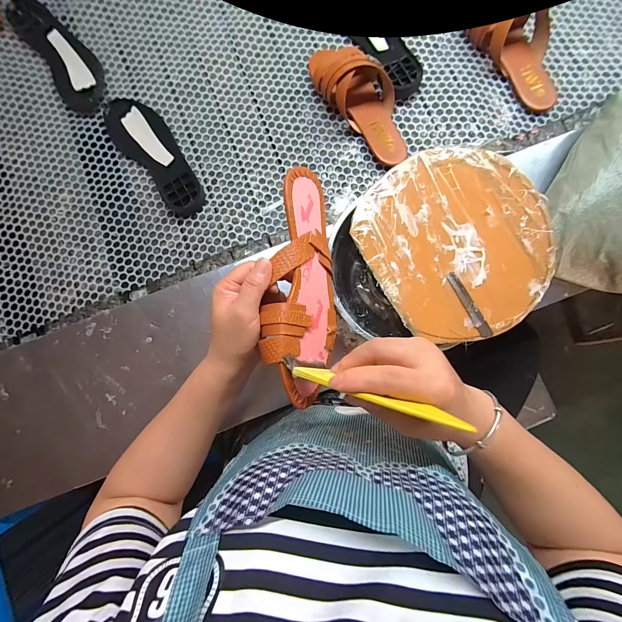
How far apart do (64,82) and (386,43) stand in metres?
0.580

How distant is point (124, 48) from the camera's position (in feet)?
1.754

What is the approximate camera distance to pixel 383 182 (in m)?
0.379

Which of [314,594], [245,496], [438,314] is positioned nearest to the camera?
[314,594]

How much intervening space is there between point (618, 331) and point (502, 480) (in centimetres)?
127.2

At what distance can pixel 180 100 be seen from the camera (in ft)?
1.698

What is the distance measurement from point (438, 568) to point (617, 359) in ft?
4.770

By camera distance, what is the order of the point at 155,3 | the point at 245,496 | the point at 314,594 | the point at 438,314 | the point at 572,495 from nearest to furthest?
the point at 314,594
the point at 245,496
the point at 572,495
the point at 438,314
the point at 155,3

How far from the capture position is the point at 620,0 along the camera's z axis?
19.92 inches

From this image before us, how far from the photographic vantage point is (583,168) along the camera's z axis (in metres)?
0.394

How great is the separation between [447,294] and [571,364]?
129.4 centimetres

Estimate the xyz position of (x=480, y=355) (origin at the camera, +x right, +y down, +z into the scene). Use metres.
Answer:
(0.317, 0.083, 0.536)

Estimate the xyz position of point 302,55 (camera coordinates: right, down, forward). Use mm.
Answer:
(-15, -455, 512)

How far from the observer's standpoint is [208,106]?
1.688ft

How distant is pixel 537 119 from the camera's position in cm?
48.4

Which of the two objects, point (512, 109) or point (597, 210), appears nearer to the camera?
point (597, 210)

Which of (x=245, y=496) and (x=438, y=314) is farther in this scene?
(x=438, y=314)

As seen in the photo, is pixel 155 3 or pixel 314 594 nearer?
pixel 314 594

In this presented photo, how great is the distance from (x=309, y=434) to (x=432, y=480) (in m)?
0.122

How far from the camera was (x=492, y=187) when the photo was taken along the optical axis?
0.372m

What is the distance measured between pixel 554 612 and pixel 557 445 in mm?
1541

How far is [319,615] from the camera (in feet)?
0.526

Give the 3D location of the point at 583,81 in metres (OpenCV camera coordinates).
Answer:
(0.465, -0.391, 0.490)
